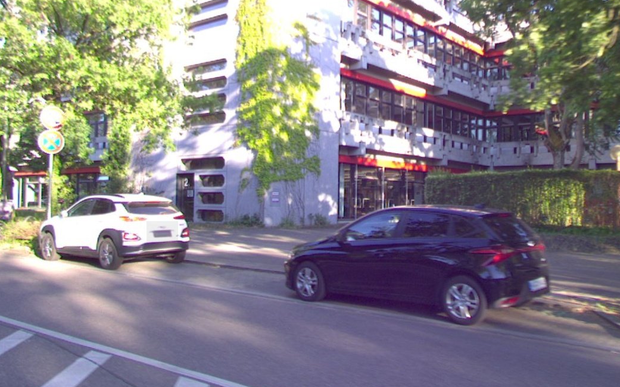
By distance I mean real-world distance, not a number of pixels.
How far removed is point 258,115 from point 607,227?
13.6m

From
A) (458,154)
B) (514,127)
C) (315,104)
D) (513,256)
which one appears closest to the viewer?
(513,256)

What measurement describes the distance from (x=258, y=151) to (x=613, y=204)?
13402mm

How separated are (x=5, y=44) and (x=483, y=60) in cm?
3359

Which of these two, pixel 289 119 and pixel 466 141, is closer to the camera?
pixel 289 119

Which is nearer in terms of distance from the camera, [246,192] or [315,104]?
[246,192]

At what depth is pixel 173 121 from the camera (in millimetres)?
16303

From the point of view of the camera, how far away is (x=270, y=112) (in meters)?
24.3

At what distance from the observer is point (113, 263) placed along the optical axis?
1257 cm

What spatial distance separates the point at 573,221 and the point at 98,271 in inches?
503

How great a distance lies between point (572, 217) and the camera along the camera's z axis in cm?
1701

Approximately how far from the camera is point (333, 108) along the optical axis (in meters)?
27.4

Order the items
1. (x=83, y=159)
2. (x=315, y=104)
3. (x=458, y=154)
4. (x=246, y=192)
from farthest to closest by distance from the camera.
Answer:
(x=458, y=154) > (x=83, y=159) > (x=315, y=104) > (x=246, y=192)

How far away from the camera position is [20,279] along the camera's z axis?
11.1m

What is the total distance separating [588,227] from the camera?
16.3 m

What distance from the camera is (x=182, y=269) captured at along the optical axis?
12.6m

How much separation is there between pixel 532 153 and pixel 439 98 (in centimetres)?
774

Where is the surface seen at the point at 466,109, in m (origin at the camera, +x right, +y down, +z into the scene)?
(10.57, -5.52, 39.28)

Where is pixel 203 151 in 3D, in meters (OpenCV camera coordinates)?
(-4.66, -1.80, 26.55)

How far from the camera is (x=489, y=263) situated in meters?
7.00

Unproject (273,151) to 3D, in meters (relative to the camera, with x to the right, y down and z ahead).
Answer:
(-1.47, -1.68, 24.37)

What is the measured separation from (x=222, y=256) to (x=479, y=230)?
8633 millimetres

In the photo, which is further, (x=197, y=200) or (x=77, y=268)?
(x=197, y=200)
